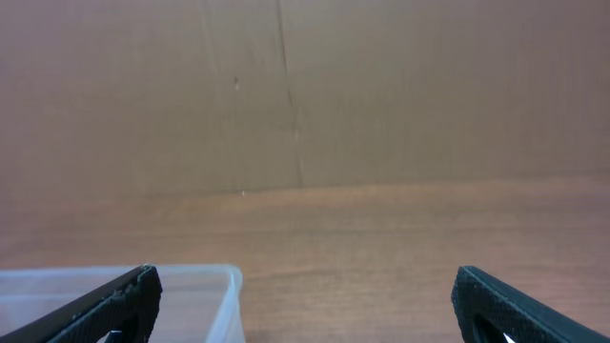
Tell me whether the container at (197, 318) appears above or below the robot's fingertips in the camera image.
below
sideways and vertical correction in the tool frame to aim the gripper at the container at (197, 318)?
0.114 m left; 0.212 m down
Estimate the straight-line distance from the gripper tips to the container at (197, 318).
0.290 m
